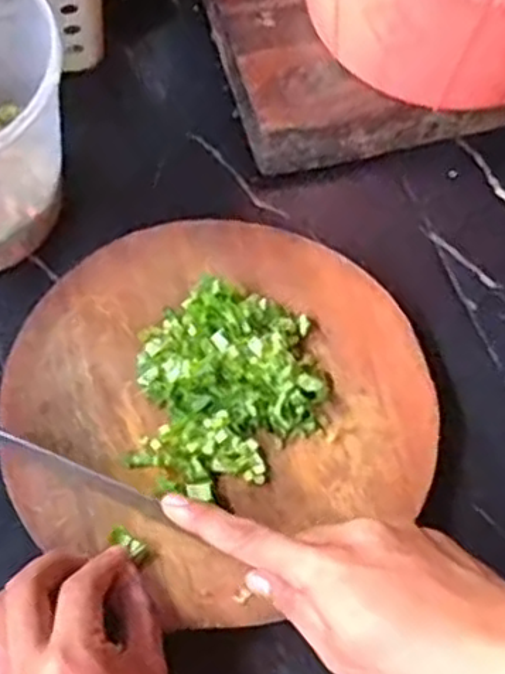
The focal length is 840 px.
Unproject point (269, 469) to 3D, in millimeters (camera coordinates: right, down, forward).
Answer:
(10, 79, 495)

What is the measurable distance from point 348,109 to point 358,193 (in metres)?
0.05

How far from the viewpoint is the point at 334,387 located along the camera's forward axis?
0.53 metres

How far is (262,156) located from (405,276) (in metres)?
0.13

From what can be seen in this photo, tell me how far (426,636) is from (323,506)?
131 millimetres

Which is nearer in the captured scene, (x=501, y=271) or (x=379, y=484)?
(x=379, y=484)

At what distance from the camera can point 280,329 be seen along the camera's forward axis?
53.0 cm

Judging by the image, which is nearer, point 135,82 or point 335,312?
point 335,312

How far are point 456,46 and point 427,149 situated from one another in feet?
0.31

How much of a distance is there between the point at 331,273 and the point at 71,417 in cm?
18.8

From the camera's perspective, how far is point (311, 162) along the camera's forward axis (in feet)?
2.01

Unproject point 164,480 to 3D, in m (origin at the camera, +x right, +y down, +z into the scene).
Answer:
(-0.051, 0.084, 0.480)

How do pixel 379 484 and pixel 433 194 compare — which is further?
pixel 433 194

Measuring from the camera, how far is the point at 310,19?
0.62 meters

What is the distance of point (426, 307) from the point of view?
22.33 inches

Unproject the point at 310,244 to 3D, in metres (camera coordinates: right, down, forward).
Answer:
(0.036, -0.058, 0.560)

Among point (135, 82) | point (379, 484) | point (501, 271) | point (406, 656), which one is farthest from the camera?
point (135, 82)

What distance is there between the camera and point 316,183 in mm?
609

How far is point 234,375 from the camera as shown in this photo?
0.50m

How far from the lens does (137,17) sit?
67.4cm

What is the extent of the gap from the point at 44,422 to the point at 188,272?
0.14 metres

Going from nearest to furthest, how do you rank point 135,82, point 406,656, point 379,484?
1. point 406,656
2. point 379,484
3. point 135,82

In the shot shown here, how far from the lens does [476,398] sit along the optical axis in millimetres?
543
